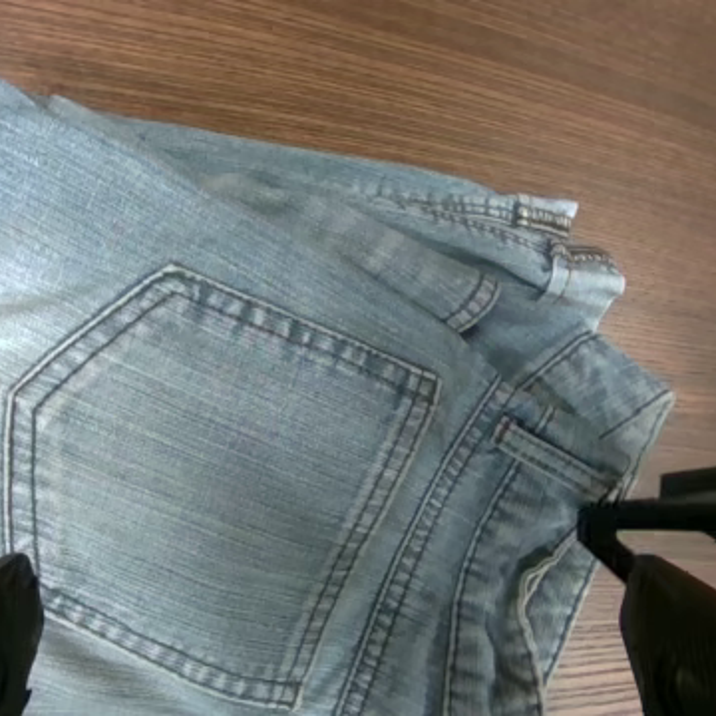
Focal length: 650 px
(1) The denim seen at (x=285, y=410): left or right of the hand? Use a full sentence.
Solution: Relative to my fingers, the denim seen at (x=285, y=410) is on my left.
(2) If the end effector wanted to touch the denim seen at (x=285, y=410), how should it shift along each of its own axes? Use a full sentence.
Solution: In the end effector's own frame, reaching the denim seen at (x=285, y=410) takes a move of 2.1 cm left, 6.4 cm down and 15.9 cm forward.
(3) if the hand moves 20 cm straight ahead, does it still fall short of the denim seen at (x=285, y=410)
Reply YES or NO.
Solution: NO
